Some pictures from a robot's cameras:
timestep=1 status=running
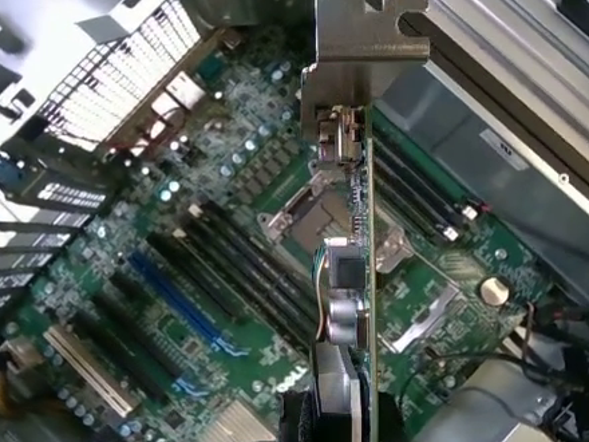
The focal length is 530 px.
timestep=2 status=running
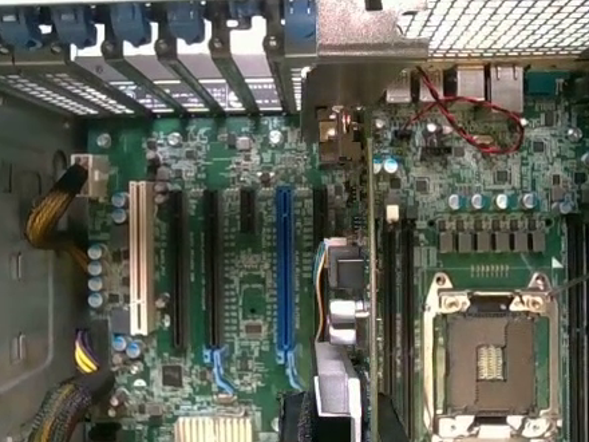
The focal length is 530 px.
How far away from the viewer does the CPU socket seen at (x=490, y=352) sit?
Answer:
29.8 centimetres
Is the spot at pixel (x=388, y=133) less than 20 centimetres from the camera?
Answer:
No
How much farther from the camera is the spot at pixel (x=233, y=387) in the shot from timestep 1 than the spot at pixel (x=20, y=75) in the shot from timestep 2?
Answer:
18.3 centimetres
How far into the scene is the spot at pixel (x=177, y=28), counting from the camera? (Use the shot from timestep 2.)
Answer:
18.4 centimetres
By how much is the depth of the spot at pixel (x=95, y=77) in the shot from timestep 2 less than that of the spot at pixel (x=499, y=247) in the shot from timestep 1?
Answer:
16.6 centimetres
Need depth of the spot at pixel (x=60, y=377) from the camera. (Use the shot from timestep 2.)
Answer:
28.9 centimetres
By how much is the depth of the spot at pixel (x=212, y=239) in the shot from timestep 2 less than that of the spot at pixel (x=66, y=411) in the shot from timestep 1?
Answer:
10.1 centimetres
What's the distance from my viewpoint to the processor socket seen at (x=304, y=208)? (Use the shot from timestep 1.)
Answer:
39.5 centimetres
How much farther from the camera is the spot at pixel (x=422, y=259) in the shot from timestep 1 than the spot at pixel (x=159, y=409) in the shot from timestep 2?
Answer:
8.5 centimetres
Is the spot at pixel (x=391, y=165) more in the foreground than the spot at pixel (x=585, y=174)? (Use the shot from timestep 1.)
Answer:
No
